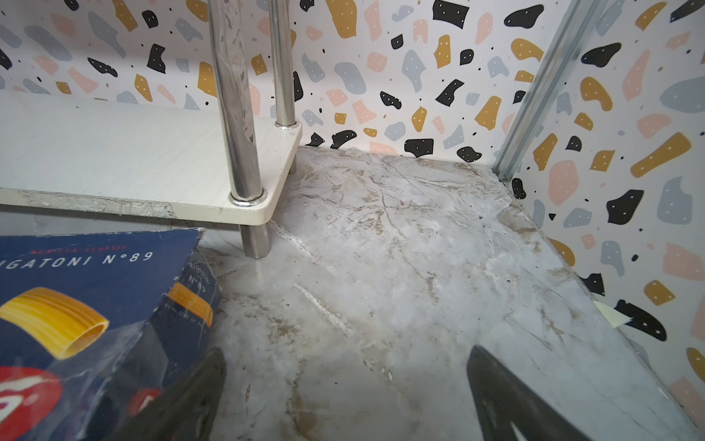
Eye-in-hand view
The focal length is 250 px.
**Is the strip of image to the left of the wide box at (108,302) narrower than the strip to its right?**
yes

**When adding a border on one side to centre the wide box at (108,302), which side gets the border, right or left?**
left

